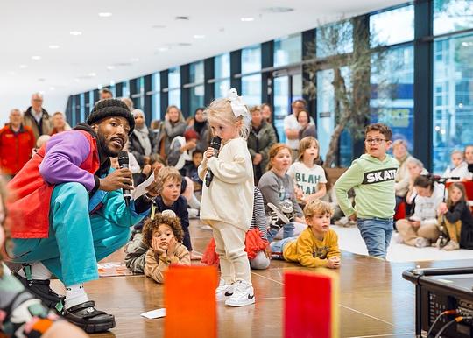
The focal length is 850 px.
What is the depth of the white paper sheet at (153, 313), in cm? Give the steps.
Edges: (141, 316), (165, 310)
Physical span: about 11.9 cm
Apparent span = sqrt((165 - 141)^2 + (316 - 310)^2) = 25 px
Distance from the camera = focal length * physical span / apparent span = 850 * 11.9 / 25 = 404.6 cm
